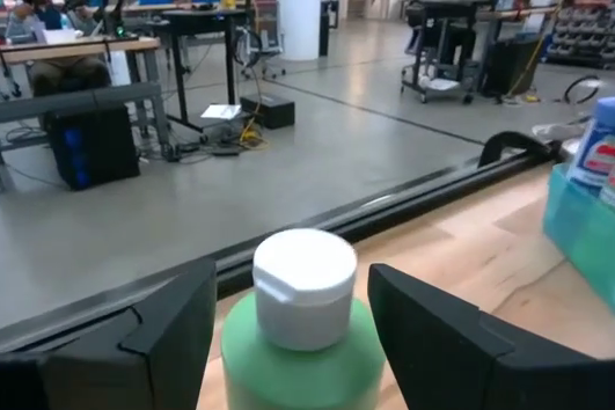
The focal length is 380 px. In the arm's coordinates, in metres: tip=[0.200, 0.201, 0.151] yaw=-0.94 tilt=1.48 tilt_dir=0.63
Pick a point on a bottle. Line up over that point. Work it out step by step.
Bottle: at (304, 359)
Spot straight below the gripper: (293, 277)
Error right in the picture: about 0.002 m
Error up in the picture: about -0.018 m
Picture right, in the arm's axes = (cos(yaw), sin(yaw)) = (cos(-0.94), sin(-0.94)) = (0.590, -0.808)
Picture up, in the arm's axes = (-sin(yaw), cos(yaw)) = (0.808, 0.590)
Move = error right * picture right + error up * picture up = 0.002 * (0.590, -0.808) + (-0.018) * (0.808, 0.590) = (-0.013, -0.012) m
Goal = tip + move = (0.200, 0.201) + (-0.013, -0.012) = (0.187, 0.189) m
Length of the move = sqrt((-0.013)^2 + (-0.012)^2) = 0.018 m
Lined up before moving (within 0.02 m)? 0.018 < 0.02, so yes
